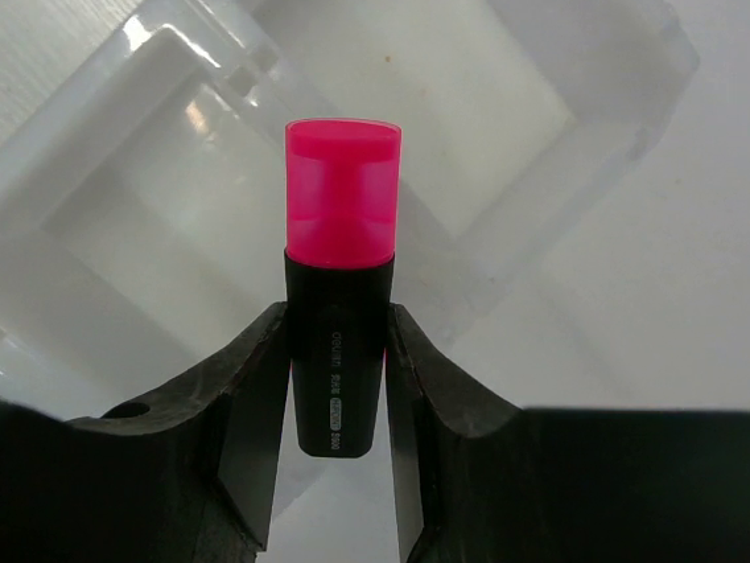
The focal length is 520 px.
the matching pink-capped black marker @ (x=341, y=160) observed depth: 11 cm
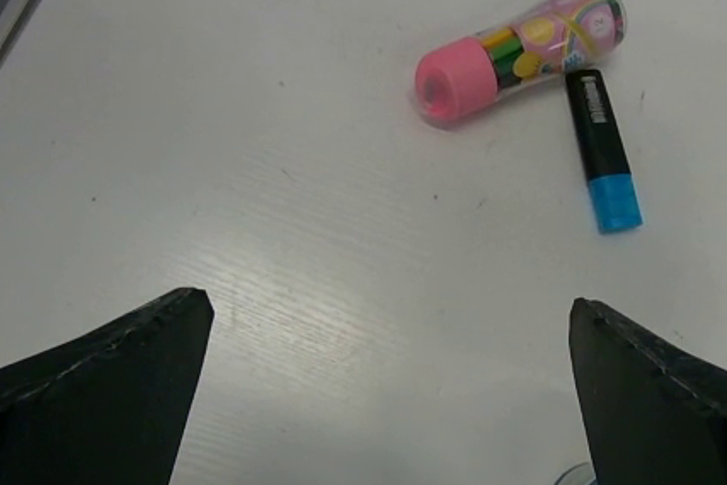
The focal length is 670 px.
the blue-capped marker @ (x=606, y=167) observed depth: 41 cm
